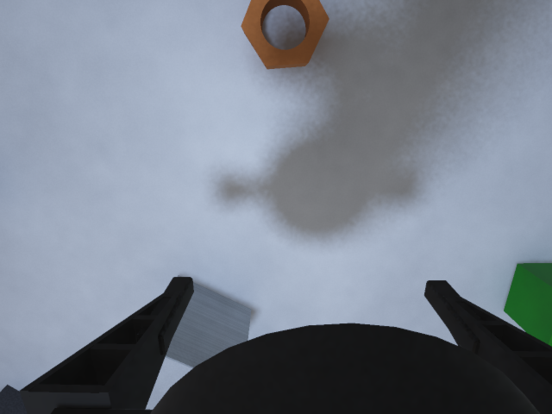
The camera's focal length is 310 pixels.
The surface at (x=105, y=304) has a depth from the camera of 0.235 m.
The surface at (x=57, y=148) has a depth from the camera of 0.196 m.
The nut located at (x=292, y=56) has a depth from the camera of 0.160 m.
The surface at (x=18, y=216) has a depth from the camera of 0.211 m.
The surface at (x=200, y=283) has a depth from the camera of 0.230 m.
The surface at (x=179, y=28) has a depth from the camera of 0.174 m.
